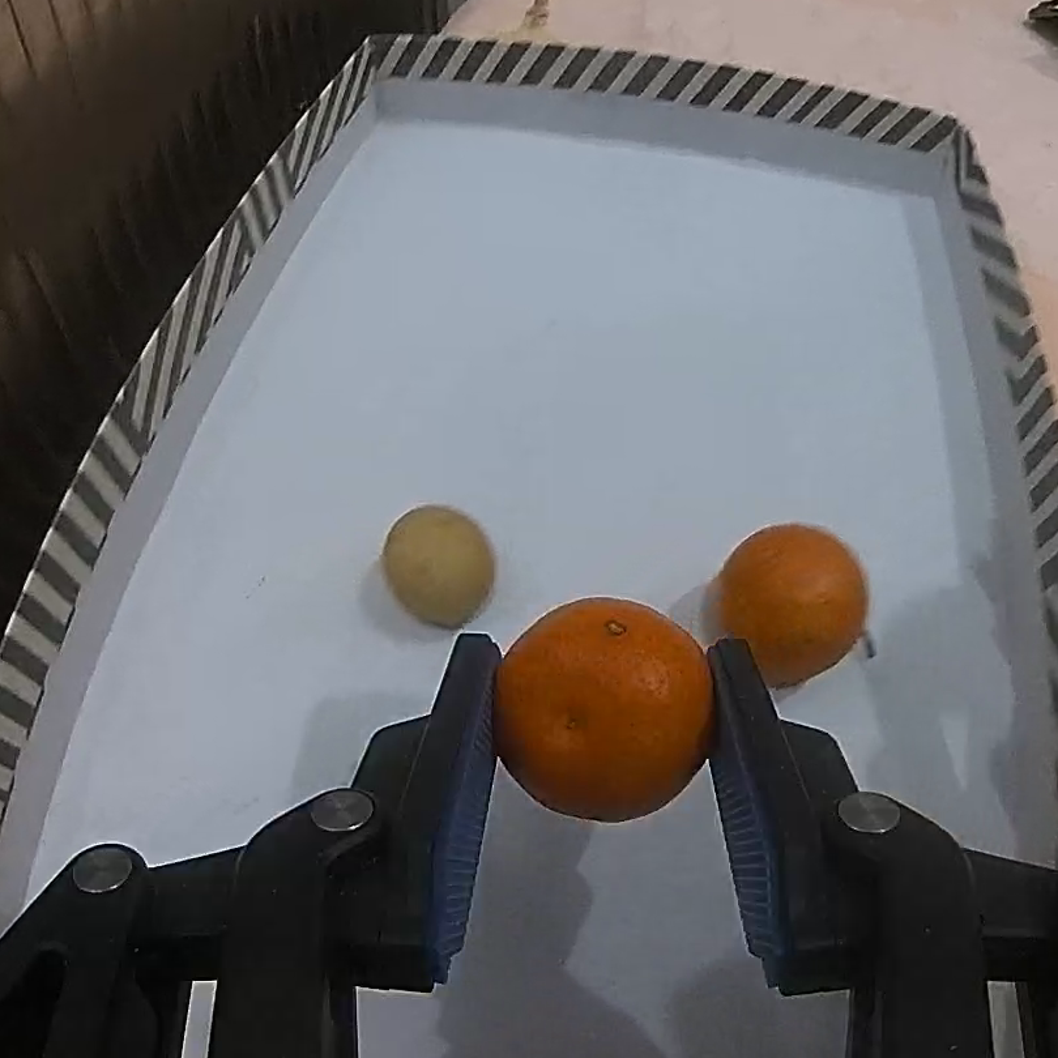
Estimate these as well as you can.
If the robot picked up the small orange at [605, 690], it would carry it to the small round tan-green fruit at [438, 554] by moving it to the left in the frame.
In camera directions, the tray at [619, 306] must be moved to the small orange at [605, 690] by 0.6 cm to the left, 7.9 cm down and 13.0 cm back.
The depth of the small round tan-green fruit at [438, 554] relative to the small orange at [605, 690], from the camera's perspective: farther.
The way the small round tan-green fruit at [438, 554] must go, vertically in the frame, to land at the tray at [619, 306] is up.
